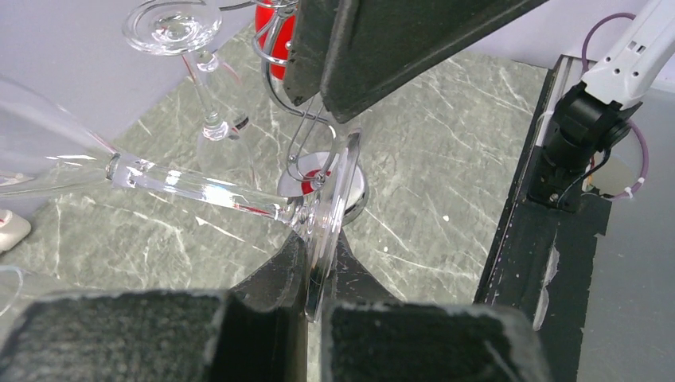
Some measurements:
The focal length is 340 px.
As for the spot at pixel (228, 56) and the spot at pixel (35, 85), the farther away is the spot at pixel (228, 56).
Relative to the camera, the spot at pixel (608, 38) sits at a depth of 25.6 in.
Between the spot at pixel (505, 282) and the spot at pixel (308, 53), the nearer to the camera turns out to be the spot at pixel (308, 53).
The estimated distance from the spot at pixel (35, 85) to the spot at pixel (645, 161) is 38.3 in.
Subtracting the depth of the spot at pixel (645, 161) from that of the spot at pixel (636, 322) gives -5.0 in.
